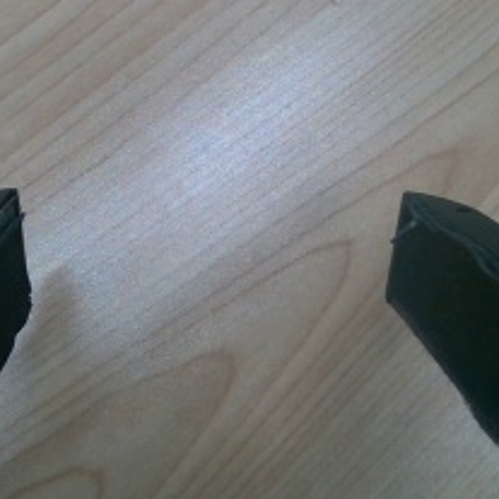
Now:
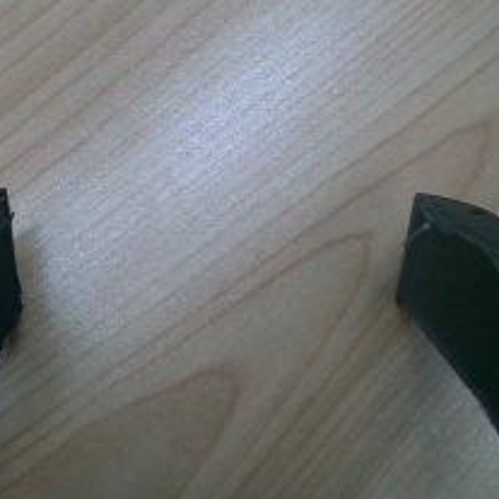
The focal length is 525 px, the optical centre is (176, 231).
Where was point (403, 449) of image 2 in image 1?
[375, 425]
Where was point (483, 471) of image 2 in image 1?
[443, 446]
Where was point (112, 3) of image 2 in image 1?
[133, 39]
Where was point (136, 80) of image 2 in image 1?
[153, 106]
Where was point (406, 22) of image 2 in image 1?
[386, 62]
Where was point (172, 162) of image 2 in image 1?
[182, 176]
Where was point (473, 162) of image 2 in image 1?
[442, 183]
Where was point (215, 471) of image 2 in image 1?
[213, 439]
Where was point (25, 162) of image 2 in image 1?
[56, 173]
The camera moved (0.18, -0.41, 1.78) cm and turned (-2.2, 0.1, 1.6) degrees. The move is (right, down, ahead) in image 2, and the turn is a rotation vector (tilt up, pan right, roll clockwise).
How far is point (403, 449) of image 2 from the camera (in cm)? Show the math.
Match in image 1: (375, 425)
Lens distortion: small
With the camera's turn undone = (375, 425) rotated by (2.2, -0.1, -1.6) degrees = (376, 397)
Parallax in y = 397 − 449 = -52 px
Pixels from centre = 397 − 231 = 166 px
Depth = (focal length × move down − pixels from centre × move ahead) ÷ parallax = (525 × (-0.41) − 166 × 1.78) ÷ (-52) = (-215.25 − 295.48) ÷ (-52) = -510.73 ÷ (-52) = 9.8 cm
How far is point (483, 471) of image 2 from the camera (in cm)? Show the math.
Match in image 1: (443, 446)
Lens distortion: small
With the camera's turn undone = (443, 446) rotated by (2.2, -0.1, -1.6) degrees = (444, 415)
Parallax in y = 415 − 471 = -56 px
Pixels from centre = 415 − 231 = 184 px
Depth = (focal length × move down − pixels from centre × move ahead) ÷ parallax = (525 × (-0.41) − 184 × 1.78) ÷ (-56) = (-215.25 − 327.52) ÷ (-56) = -542.77 ÷ (-56) = 9.7 cm
